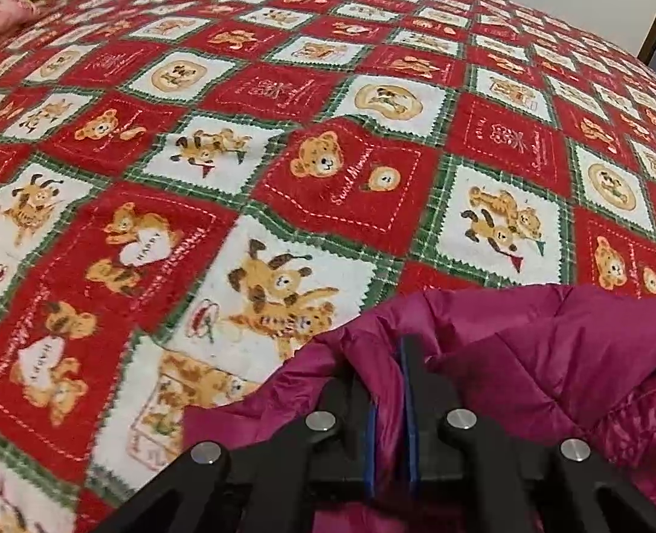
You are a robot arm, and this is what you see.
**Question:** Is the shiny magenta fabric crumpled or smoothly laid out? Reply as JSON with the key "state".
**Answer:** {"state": "crumpled"}

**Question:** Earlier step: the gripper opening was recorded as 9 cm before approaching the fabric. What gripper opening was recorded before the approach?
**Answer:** 9 cm

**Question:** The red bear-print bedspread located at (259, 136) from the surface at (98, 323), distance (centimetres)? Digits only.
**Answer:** 14.5

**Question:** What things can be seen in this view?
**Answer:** A patterned bedspread, a shiny magenta padded fabric item, the black gripper and a bit of pale wall are in view.

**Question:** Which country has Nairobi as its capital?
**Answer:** Nairobi is the capital of Kenya.

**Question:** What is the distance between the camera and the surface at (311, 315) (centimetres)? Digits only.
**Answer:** 14.7

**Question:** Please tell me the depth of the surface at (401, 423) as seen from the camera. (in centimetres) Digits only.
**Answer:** 8.5

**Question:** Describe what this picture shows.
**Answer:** A black gripper is at a bunched magenta padded fabric item lying on a red and white patchwork-style bedspread printed with teddy bears and reindeer.

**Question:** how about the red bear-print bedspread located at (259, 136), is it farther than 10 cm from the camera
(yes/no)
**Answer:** Yes.

